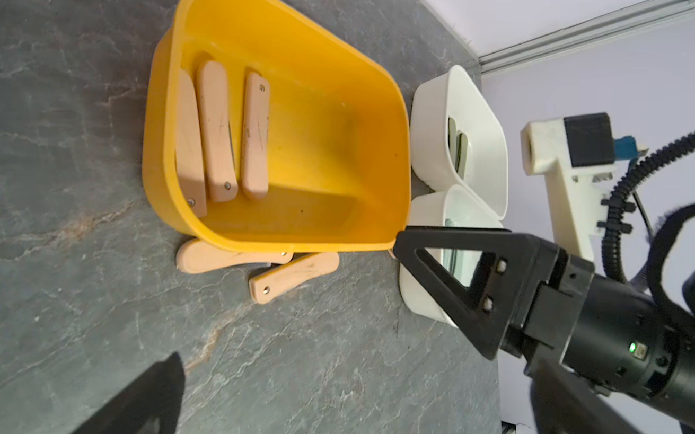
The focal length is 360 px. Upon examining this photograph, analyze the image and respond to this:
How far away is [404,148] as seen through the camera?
14.21 inches

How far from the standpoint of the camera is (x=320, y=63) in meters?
0.320

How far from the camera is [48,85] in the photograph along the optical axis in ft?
0.642

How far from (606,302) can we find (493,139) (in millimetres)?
494

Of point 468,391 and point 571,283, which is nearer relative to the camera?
point 571,283

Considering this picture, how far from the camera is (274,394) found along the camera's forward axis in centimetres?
31.0

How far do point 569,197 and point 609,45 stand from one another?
696 millimetres

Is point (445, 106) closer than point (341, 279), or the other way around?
point (341, 279)

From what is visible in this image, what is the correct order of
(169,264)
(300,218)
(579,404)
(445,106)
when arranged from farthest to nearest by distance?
(445,106) > (300,218) > (169,264) > (579,404)

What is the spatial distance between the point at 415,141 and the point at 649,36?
53.4 centimetres

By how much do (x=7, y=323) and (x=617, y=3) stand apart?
907 millimetres

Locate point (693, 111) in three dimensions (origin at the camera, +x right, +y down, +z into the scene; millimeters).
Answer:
(590, -170, 597)

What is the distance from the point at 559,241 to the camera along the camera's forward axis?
0.670 ft

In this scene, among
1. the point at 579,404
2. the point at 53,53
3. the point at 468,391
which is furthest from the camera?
the point at 468,391

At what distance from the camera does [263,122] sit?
0.968ft

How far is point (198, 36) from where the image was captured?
0.261 meters

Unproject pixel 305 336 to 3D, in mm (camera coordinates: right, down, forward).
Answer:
(-38, 100, 339)

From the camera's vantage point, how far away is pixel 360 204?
390 millimetres

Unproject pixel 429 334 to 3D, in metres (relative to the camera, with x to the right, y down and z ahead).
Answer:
(0.114, 0.150, 0.517)

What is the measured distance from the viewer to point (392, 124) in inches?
14.52

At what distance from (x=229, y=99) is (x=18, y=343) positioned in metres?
0.189

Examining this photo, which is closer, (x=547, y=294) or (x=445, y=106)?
(x=547, y=294)

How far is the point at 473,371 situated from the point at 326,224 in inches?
16.69
